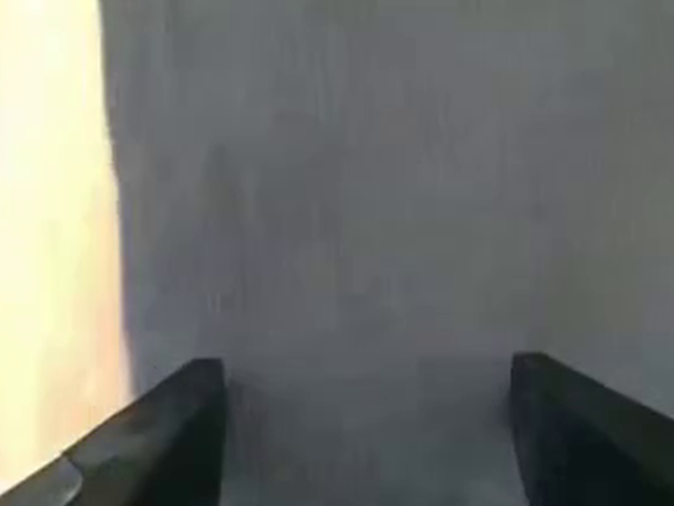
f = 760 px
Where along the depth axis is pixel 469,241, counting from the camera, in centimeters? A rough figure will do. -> ~12cm
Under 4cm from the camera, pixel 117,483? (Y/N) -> N
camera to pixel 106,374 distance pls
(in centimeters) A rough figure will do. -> ~12cm
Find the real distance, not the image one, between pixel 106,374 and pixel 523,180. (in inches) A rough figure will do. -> ~3in
